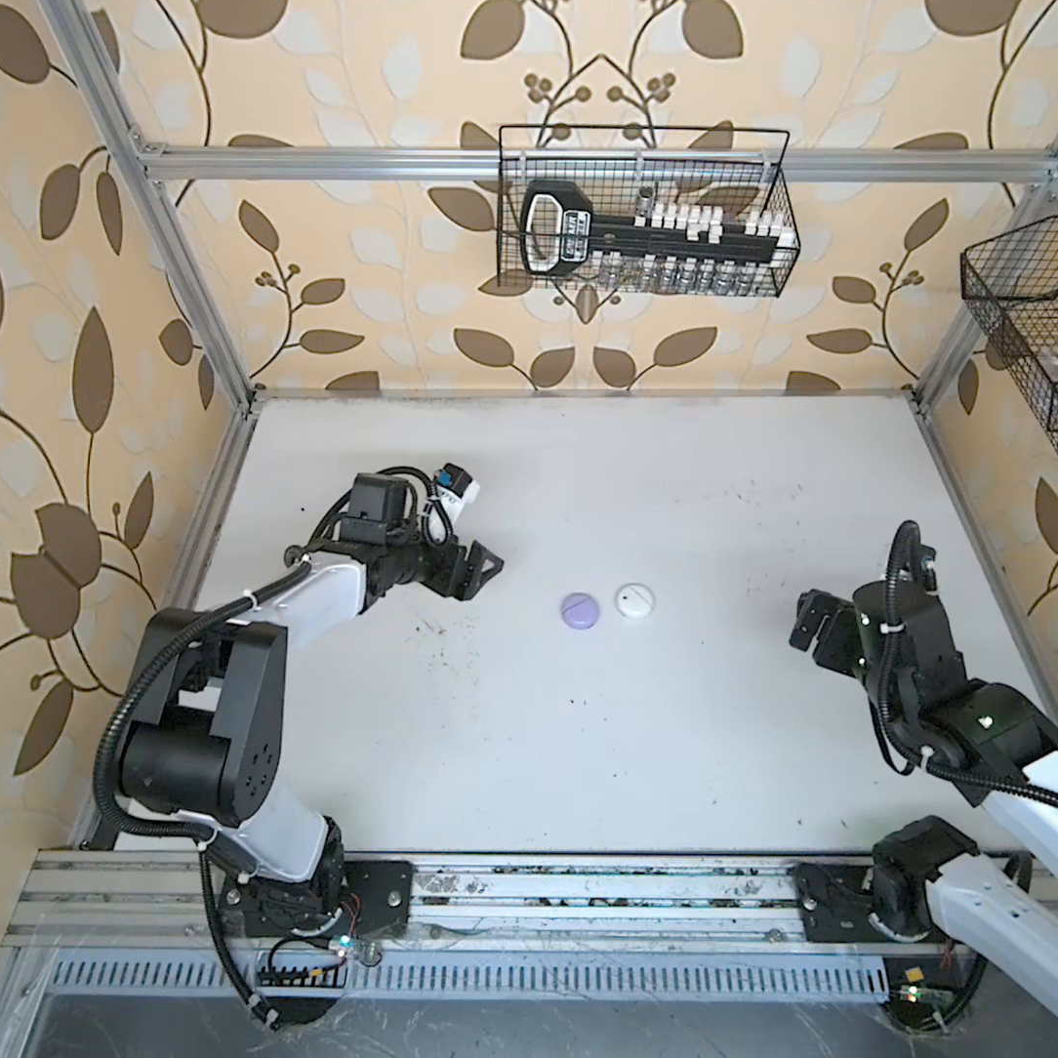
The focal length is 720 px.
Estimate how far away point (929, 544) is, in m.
0.685
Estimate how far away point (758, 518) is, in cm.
106.8
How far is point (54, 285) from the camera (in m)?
0.811
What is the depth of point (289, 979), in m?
0.737
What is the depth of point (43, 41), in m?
0.797
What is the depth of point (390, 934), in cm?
72.9
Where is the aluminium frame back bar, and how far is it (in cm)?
(152, 162), 93.2 cm
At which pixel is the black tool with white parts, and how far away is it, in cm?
(562, 228), 84.7 cm
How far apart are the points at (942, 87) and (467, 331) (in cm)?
72.0
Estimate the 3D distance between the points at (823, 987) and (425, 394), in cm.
96.0
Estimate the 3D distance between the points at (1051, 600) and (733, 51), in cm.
82.4
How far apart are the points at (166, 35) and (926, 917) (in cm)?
121.4
